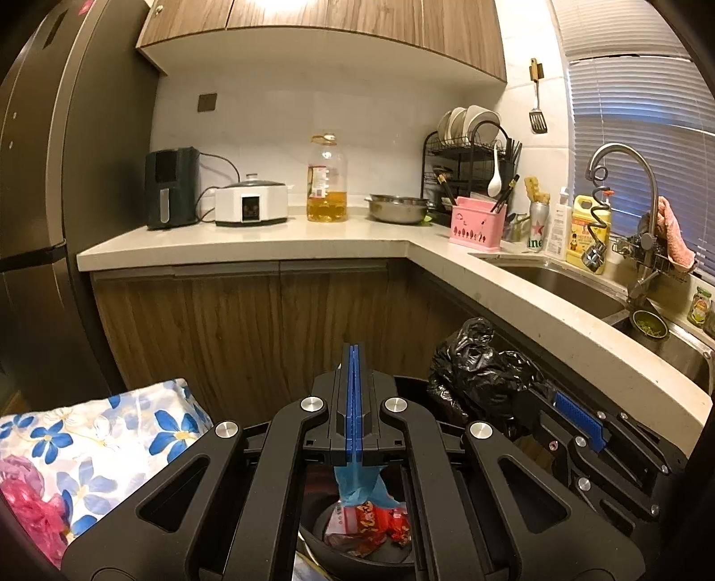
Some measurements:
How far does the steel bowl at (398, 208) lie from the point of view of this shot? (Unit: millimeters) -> Looks like 1022 mm.
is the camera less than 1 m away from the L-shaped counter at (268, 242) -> Yes
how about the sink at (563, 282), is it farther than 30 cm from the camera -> Yes
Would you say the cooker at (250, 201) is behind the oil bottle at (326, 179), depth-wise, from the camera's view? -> No
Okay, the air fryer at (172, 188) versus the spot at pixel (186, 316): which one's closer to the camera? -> That's the spot at pixel (186, 316).
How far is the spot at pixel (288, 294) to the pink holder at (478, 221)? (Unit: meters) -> Roughly 0.54 m.
